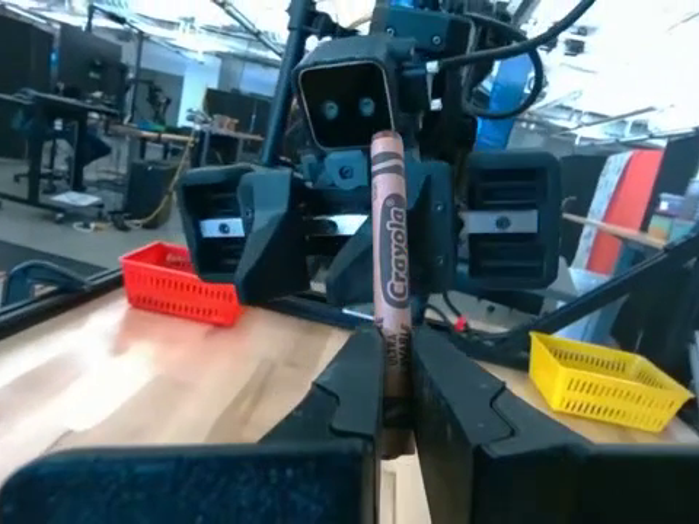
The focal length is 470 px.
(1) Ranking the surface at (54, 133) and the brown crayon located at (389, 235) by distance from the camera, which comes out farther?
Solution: The surface at (54, 133).
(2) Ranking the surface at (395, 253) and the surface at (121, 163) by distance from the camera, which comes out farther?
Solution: The surface at (121, 163).
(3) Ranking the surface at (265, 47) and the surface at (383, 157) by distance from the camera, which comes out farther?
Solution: The surface at (265, 47).
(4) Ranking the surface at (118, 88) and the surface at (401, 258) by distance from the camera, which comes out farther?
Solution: The surface at (118, 88).
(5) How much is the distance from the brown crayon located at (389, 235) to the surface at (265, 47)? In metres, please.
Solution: About 5.37 metres.
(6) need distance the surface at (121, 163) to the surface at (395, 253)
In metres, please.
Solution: About 5.11 metres.
